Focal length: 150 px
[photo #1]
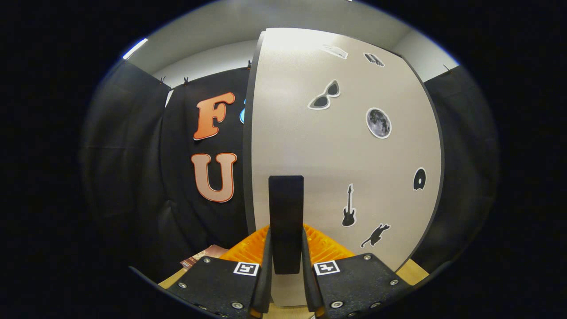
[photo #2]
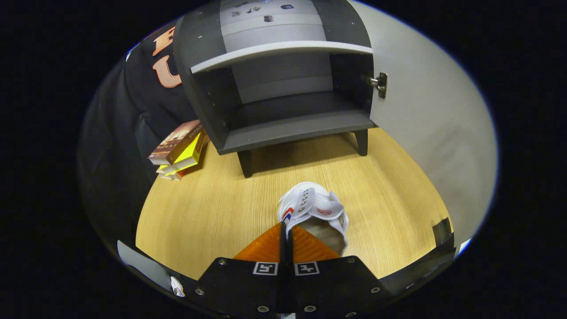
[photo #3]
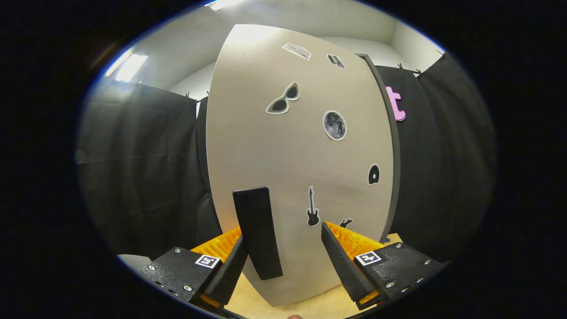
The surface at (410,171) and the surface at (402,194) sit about 17.3 cm from each other.
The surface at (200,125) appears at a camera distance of 103.9 cm.
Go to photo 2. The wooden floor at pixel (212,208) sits 32.5 cm from the camera.
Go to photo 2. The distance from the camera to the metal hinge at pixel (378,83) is 18.7 cm.
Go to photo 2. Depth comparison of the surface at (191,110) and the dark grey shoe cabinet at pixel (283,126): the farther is the surface at (191,110).
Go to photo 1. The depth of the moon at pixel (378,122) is 16.0 cm.
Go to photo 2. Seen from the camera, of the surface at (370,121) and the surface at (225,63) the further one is the surface at (370,121).
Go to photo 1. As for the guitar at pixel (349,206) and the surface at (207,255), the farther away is the surface at (207,255).
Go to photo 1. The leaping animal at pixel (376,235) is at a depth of 16.3 cm.
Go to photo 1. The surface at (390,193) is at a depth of 16.2 cm.
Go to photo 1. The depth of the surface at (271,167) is 16.0 cm.
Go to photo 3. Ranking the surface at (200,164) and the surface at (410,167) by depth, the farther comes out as the surface at (200,164).
